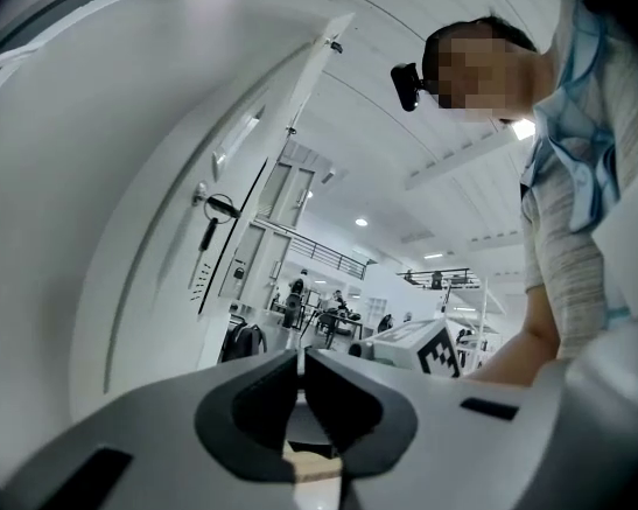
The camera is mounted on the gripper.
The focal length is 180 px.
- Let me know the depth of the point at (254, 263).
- 84.6 cm
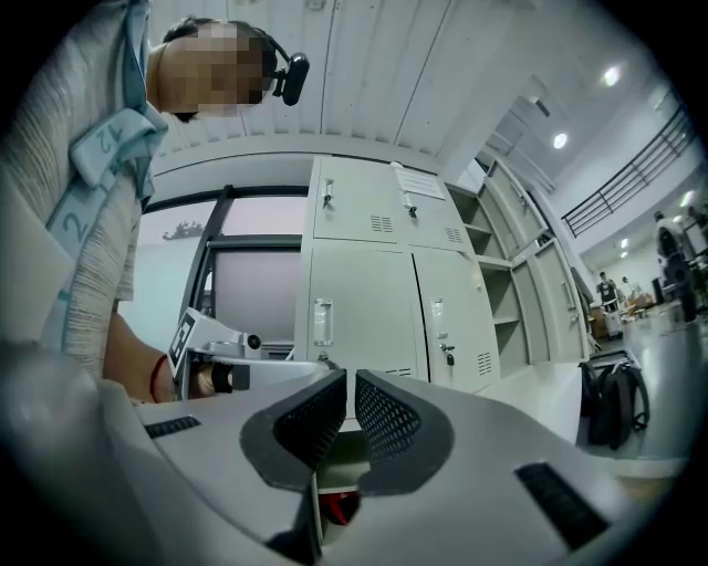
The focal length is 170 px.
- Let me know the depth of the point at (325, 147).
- 123.8 cm
